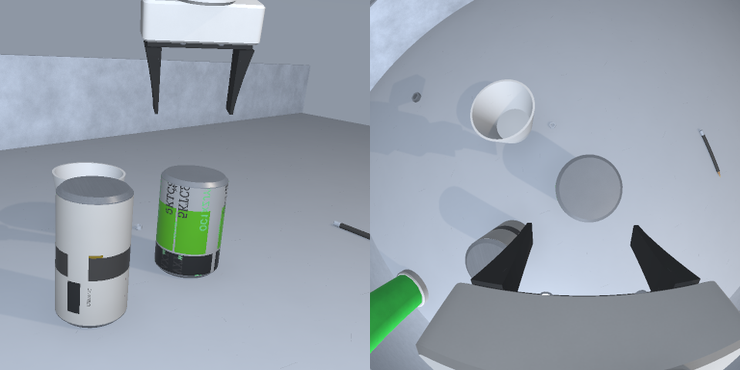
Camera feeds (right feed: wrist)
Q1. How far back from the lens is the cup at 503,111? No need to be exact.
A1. Roughly 31 cm from the viewpoint.

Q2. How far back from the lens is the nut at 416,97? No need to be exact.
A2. Roughly 31 cm from the viewpoint.

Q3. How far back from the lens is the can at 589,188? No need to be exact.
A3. Roughly 20 cm from the viewpoint.

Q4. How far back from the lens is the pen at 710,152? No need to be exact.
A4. Roughly 30 cm from the viewpoint.

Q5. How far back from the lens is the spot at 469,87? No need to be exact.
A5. Roughly 31 cm from the viewpoint.

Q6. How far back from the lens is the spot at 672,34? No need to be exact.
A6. Roughly 30 cm from the viewpoint.

